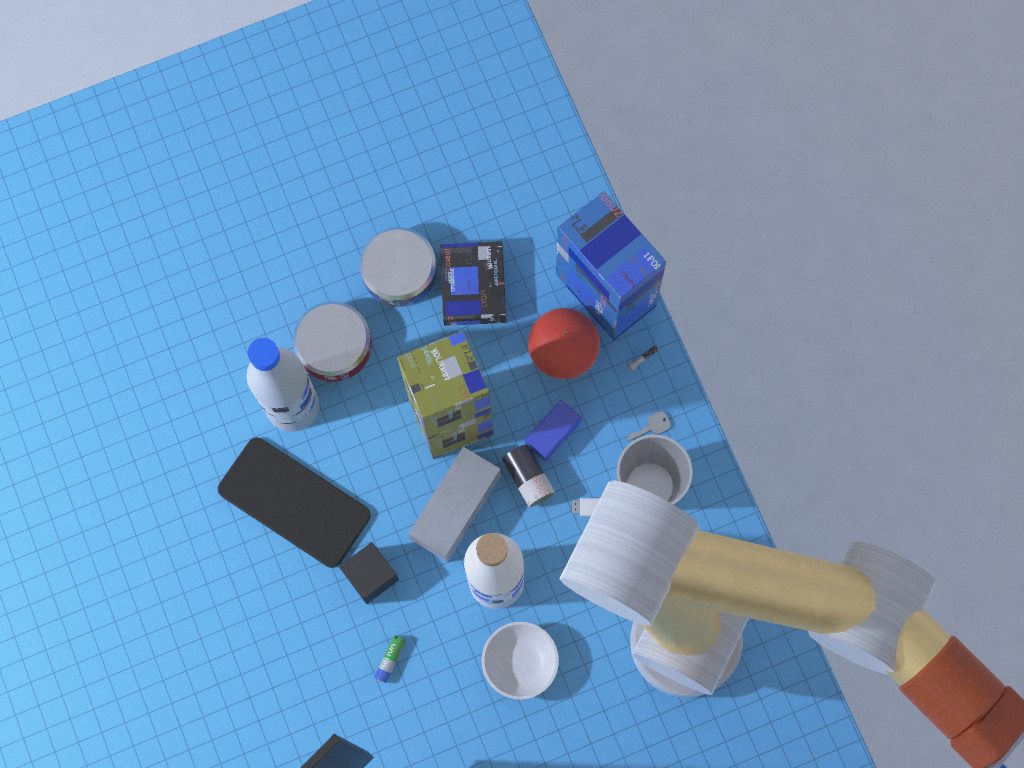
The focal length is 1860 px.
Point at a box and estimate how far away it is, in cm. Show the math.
Position in the image: (473, 283)
Endpoints: (471, 243), (474, 323)
Size in pixels = sqrt((474 - 471)^2 + (323 - 243)^2) = 80 px
Actual size ≈ 9.2 cm
Distance from the camera = focal length * actual size / size in pixels = 1860 * 9.2 / 80 = 213.9 cm
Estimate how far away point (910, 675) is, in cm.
175.5
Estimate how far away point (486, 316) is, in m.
2.058
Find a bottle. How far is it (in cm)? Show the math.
Position in the image: (281, 386)
Endpoints: (255, 396), (305, 371)
Size in pixels = sqrt((305 - 255)^2 + (396 - 371)^2) = 56 px
Actual size ≈ 5.7 cm
Distance from the camera = focal length * actual size / size in pixels = 1860 * 5.7 / 56 = 189.3 cm
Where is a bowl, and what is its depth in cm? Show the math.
Position in the image: (520, 660)
Endpoints: (482, 660), (558, 660)
Size in pixels = 558 - 482 = 76 px
Actual size ≈ 8.1 cm
Distance from the camera = focal length * actual size / size in pixels = 1860 * 8.1 / 76 = 198.2 cm
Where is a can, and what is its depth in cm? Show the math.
Position in the image: (332, 341)
Endpoints: (319, 304), (345, 379)
Size in pixels = sqrt((345 - 319)^2 + (379 - 304)^2) = 79 px
Actual size ≈ 9.0 cm
Distance from the camera = focal length * actual size / size in pixels = 1860 * 9.0 / 79 = 211.9 cm
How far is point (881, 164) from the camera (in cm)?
290.7
